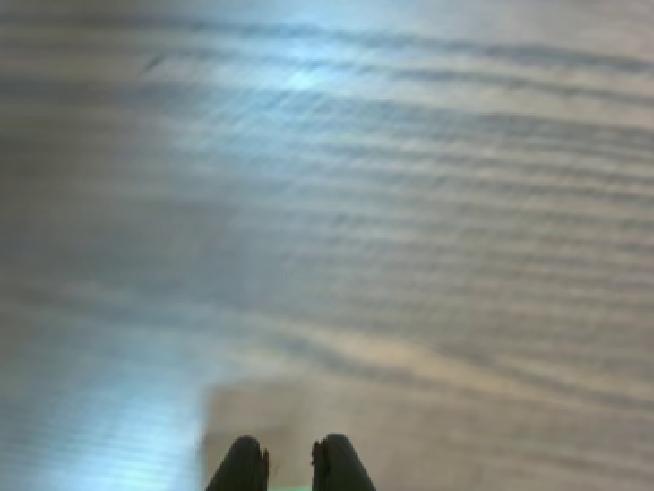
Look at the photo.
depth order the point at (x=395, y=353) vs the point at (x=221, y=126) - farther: the point at (x=395, y=353)
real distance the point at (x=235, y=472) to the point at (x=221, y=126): 108 millimeters
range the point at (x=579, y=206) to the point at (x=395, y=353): 79 millimeters
